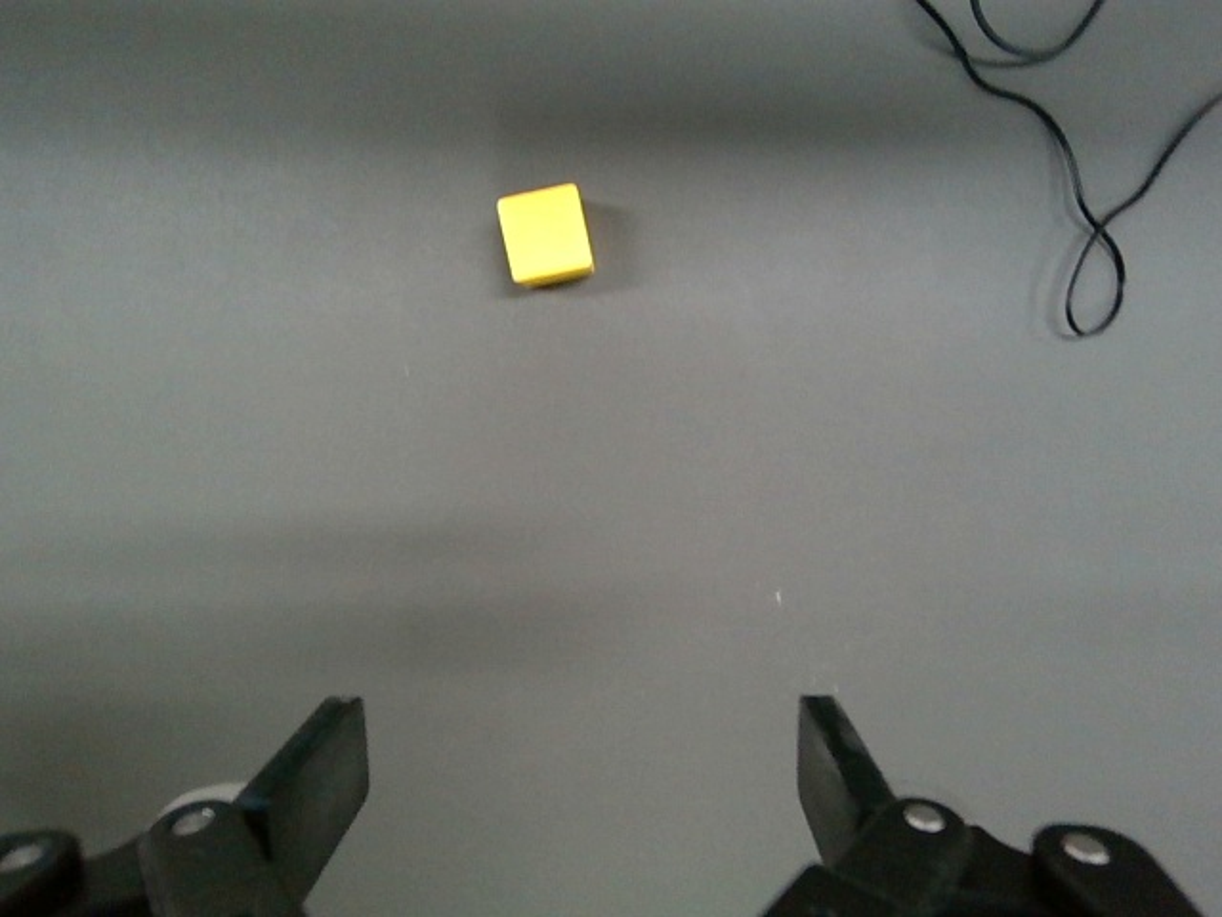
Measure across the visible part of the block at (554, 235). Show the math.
True size ≈ 5.4 cm
Opposite edges: (502, 246), (588, 228)
Apparent size = √((588 − 502)² + (246 − 228)²) = 88 px
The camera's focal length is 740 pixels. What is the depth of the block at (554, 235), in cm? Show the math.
Distance from the camera = focal length × true size / apparent size = 740 × 5.4 / 88 = 45.4 cm
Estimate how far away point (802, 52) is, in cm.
48.0
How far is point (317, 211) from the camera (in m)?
0.497
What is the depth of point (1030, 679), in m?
0.548
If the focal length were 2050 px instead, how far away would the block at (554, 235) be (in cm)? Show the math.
Distance from the camera = focal length × true size / apparent size = 2050 × 5.4 / 88 = 125.8 cm
